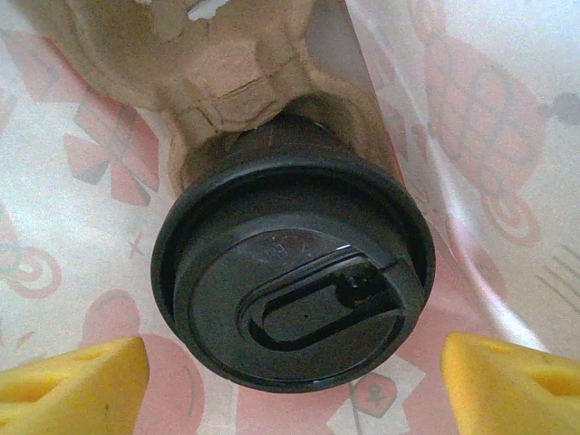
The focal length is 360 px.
Between the spot at (x=247, y=74) and the lidded coffee cup located at (x=294, y=285), the one closer to the camera is the lidded coffee cup located at (x=294, y=285).
The distance from the camera to the spot at (x=286, y=186) is 9.2 centimetres.
Of the spot at (x=281, y=314) and the spot at (x=110, y=258), the one farther from the camera is the spot at (x=110, y=258).
From the viewpoint of this photo, the spot at (x=213, y=273) is 9.3 centimetres away.
